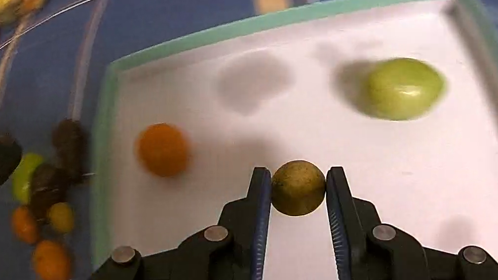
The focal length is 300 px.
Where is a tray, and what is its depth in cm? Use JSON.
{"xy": [261, 90], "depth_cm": 21.6}
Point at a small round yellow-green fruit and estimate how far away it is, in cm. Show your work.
Location: (297, 183)
Opposite edges: (298, 160), (298, 215)
Size in pixels = 215 - 160 = 55 px
Actual size: about 2.3 cm
Depth = focal length * actual size / size in pixels = 300 * 2.3 / 55 = 12.5 cm
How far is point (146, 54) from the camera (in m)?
0.216
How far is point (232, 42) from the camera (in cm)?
22.3
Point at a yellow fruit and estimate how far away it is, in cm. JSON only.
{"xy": [61, 215], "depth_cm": 17.7}
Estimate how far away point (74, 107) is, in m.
0.242
